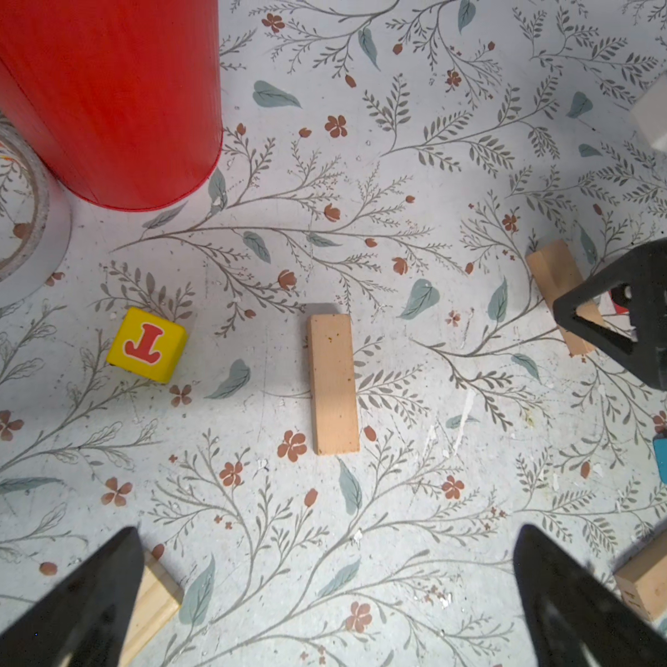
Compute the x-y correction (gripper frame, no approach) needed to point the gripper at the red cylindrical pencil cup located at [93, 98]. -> Left: 88 millimeters; up: 99 millimeters
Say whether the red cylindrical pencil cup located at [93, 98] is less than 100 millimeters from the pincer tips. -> No
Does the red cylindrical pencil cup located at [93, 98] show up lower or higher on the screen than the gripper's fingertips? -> Higher
